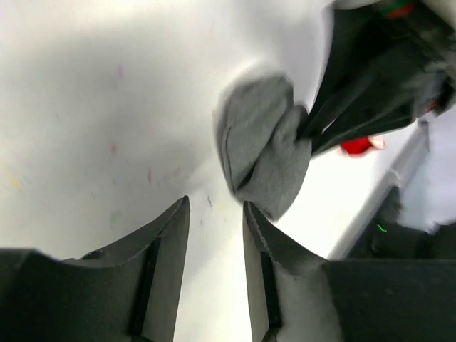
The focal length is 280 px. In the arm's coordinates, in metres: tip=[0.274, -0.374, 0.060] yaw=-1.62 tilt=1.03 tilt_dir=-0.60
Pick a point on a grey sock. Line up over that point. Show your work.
Grey sock: at (265, 162)
Going straight down, the gripper lands at: (172, 195)
Gap right in the picture ≈ 0.063 m
Gap up in the picture ≈ 0.022 m
Picture right, in the arm's axes = (cos(yaw), sin(yaw)) = (cos(-1.62), sin(-1.62)) = (-0.049, -0.999)
Picture up, in the arm's axes = (-sin(yaw), cos(yaw)) = (0.999, -0.049)
Move = gap right × picture right + gap up × picture up = 0.063 × (-0.049, -0.999) + 0.022 × (0.999, -0.049) = (0.019, -0.064) m
New position = tip + move = (0.274, -0.374) + (0.019, -0.064) = (0.293, -0.438) m
Distance to move = √(0.019² + (-0.064)²) = 0.067 m
Lined up already (within 0.02 m)? 0.067 ≥ 0.02, so no
